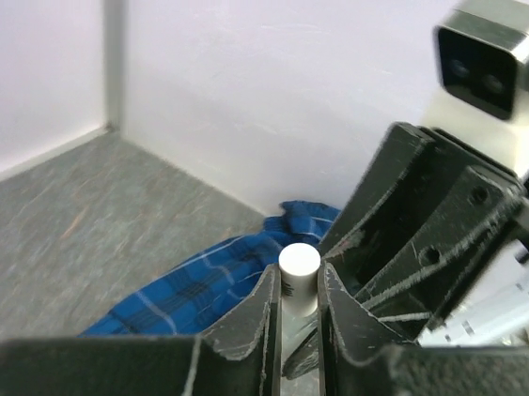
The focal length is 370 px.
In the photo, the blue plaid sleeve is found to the left of the gripper.
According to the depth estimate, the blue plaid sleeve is 552 mm from the camera.
